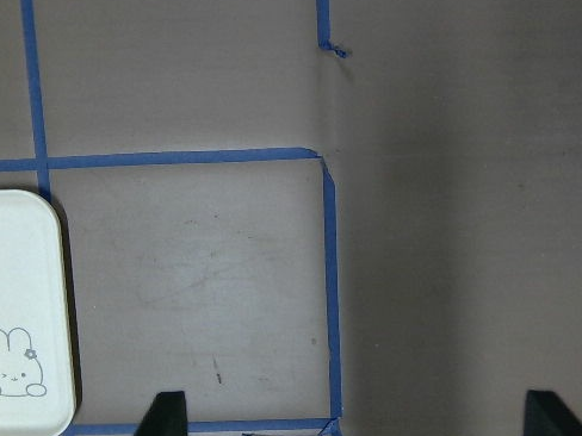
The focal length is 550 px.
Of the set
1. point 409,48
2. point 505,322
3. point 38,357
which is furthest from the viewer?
point 38,357

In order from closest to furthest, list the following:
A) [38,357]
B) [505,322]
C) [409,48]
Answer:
[409,48] < [505,322] < [38,357]

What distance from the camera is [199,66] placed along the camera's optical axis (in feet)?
1.489

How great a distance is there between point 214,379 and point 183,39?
291 millimetres

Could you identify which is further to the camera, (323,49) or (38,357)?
(38,357)

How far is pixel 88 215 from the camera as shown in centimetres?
48.0

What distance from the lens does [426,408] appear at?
486mm

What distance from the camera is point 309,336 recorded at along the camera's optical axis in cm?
48.3

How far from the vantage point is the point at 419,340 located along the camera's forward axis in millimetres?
477

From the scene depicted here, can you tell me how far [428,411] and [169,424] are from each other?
0.406m

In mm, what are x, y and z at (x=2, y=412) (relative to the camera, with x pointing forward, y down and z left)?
(512, 175, 257)

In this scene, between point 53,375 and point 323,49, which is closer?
point 323,49

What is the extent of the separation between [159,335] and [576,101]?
0.403 metres

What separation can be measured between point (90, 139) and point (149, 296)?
5.58 inches

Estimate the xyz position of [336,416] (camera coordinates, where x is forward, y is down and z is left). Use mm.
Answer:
(493, 176, -41)

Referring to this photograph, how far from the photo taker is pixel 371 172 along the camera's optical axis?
45.8cm

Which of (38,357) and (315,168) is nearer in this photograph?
(315,168)

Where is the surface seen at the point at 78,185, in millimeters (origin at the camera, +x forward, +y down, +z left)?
(476, -28, 179)

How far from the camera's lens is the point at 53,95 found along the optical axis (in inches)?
18.34

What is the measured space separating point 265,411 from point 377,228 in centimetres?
19.2

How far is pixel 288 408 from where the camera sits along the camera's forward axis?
49.5 cm

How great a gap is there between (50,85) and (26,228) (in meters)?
0.123

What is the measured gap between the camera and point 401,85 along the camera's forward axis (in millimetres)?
445
